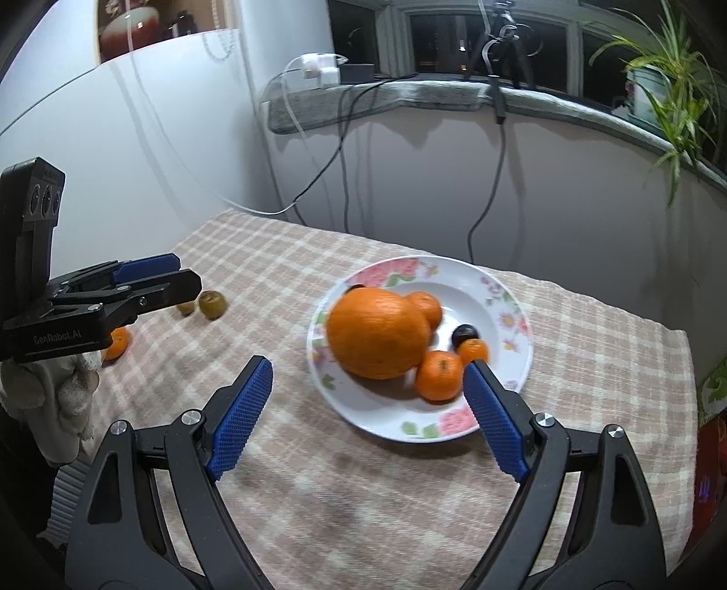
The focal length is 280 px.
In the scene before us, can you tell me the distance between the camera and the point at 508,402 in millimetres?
79

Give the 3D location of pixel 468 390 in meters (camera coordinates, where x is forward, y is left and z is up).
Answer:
(0.105, -0.043, -0.043)

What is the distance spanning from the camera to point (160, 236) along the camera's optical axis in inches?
16.32

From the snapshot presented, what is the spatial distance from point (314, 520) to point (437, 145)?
47.1cm

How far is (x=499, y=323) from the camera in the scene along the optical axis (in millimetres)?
218

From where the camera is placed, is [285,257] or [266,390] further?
[285,257]

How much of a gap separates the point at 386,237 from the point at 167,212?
43.9 cm

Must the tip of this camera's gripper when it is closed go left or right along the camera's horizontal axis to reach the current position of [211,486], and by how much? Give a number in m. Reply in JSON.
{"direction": "left", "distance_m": 0.037}

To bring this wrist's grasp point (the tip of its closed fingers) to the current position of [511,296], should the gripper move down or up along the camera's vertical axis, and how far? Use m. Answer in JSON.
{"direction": "up", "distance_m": 0.028}

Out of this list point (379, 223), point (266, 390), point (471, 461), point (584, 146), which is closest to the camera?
point (266, 390)

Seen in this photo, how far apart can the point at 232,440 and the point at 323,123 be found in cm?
51.2

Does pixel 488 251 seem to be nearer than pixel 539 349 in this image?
No

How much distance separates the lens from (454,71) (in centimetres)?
85.8

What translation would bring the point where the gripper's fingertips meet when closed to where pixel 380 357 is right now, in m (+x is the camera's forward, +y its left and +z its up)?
(0.041, -0.008, -0.008)

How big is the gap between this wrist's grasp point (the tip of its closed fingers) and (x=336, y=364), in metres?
0.09

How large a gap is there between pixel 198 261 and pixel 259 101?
0.38 metres

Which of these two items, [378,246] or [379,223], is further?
[379,223]

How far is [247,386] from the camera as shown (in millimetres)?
89

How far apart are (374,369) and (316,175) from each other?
1.576ft

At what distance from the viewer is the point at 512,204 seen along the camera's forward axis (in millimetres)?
378

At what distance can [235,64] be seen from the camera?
1.299ft

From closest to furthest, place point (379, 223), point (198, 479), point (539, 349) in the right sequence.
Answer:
point (198, 479) → point (539, 349) → point (379, 223)

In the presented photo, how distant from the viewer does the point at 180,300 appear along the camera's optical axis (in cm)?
13.7

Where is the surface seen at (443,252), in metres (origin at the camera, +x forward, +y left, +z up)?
(0.511, -0.145, 0.065)

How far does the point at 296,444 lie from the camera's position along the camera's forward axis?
0.18m

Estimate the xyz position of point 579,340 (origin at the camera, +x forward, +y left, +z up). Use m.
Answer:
(0.213, -0.210, -0.053)

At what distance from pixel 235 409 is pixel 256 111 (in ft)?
2.06
